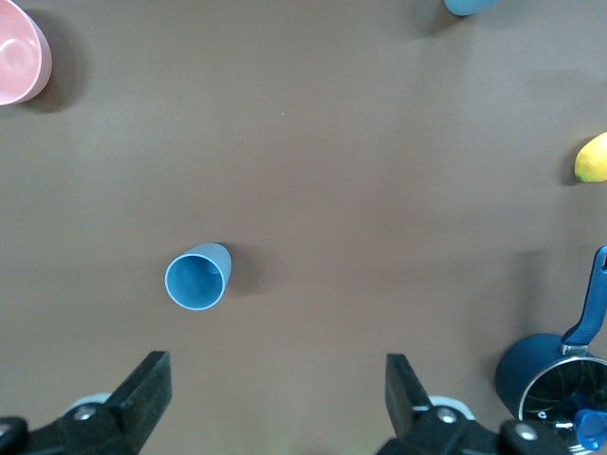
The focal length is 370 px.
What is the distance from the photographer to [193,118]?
0.53 metres

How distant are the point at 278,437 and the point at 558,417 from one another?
17.55 inches

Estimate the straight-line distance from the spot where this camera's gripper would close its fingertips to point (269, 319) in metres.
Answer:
0.45

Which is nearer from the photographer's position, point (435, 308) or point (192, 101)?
point (192, 101)

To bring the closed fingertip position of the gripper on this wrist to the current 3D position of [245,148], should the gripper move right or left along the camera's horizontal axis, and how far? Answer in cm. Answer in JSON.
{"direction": "left", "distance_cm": 7.9}

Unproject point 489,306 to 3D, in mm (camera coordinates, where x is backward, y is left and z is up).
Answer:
(-594, -299, -127)

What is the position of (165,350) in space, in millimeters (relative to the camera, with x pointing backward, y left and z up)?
(-608, 234, -202)

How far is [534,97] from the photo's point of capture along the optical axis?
1.729 feet

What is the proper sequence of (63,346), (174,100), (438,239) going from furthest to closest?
(63,346), (438,239), (174,100)

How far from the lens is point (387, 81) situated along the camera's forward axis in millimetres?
522

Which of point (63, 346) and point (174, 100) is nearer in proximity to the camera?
point (174, 100)

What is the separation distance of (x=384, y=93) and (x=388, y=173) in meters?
0.12

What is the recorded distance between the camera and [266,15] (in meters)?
0.50

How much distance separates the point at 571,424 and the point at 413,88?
53.8 centimetres

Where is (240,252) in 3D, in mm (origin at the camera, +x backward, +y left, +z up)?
(-574, 102, -37)

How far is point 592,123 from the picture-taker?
535mm

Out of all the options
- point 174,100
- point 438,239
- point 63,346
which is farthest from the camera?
point 63,346

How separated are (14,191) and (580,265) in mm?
891

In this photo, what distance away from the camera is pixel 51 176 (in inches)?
21.65

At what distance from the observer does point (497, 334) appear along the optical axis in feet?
1.98

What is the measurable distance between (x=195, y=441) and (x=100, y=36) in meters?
0.67

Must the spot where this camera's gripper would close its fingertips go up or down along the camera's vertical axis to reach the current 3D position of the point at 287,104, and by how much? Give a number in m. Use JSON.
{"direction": "up", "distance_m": 0.239}

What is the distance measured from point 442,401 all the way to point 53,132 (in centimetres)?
75.3

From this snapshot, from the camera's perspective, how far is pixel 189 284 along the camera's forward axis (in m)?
0.52

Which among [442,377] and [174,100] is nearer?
[174,100]

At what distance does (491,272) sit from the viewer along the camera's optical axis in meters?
0.58

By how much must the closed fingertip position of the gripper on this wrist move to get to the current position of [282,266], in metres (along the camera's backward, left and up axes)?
(-0.415, 0.026, 0.000)
